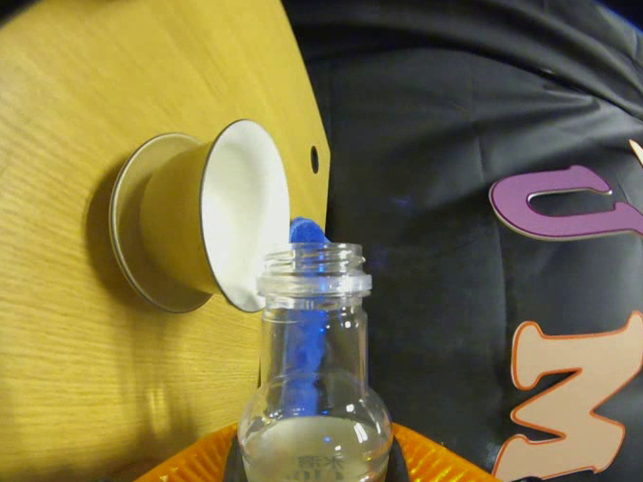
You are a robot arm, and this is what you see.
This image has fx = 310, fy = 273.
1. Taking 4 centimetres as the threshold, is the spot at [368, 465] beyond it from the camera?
Yes.
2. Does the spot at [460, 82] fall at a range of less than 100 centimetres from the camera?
Yes.
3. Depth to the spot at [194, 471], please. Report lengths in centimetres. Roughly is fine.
Approx. 7 centimetres.
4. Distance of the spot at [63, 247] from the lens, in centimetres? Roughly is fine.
Approx. 9 centimetres.
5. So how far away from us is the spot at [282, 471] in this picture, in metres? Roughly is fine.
Approx. 0.08 metres.
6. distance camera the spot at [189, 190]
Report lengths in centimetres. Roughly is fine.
Approx. 10 centimetres.
